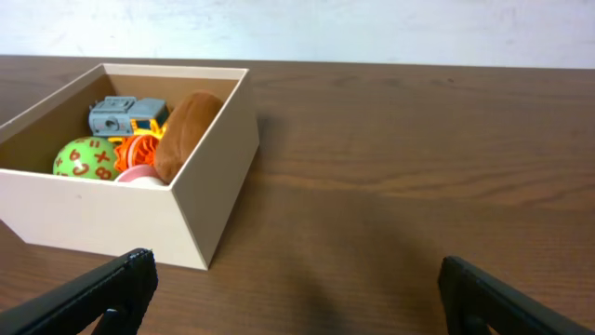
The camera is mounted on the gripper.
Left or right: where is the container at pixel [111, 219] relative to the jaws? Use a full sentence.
To bring the tool in line with the container at pixel [111, 219], nudge it left.
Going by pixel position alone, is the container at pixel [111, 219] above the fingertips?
Yes.
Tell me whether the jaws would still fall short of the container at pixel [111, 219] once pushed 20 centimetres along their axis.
no
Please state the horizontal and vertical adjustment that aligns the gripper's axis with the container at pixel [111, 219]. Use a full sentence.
Aligning the claw with the container at pixel [111, 219] in the gripper's own frame takes 14.5 centimetres to the left and 6.4 centimetres down.
